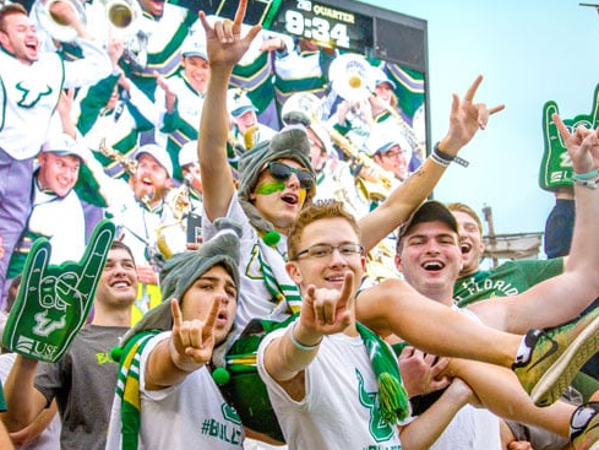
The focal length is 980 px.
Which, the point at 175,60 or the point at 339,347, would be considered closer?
the point at 339,347

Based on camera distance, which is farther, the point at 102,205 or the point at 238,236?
the point at 102,205

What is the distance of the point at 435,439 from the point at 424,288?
0.72 meters

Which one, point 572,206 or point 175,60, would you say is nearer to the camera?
point 572,206

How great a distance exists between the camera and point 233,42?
439 cm

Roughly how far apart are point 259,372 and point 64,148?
9.03 meters

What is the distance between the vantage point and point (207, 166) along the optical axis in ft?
14.1

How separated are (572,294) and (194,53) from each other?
970cm

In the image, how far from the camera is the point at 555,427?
12.0ft

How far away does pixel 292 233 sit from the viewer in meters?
3.64

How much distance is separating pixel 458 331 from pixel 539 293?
124cm

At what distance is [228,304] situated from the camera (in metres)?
3.71

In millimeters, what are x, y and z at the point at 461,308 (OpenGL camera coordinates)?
(738, -381, -4547)

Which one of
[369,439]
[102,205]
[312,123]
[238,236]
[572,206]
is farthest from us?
[312,123]

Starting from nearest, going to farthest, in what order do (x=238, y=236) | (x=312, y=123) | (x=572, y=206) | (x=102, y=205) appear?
(x=238, y=236) < (x=572, y=206) < (x=102, y=205) < (x=312, y=123)

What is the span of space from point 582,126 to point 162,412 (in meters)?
2.41

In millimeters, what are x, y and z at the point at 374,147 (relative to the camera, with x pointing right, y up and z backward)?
(1134, 1174, -15057)

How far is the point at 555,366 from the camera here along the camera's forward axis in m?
3.16

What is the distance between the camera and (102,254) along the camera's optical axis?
156 inches

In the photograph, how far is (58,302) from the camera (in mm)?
3751

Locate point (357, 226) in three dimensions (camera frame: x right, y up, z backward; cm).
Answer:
(21, 0, -364)

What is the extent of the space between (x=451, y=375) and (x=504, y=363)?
2.02 ft

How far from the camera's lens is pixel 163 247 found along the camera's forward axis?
4973 mm
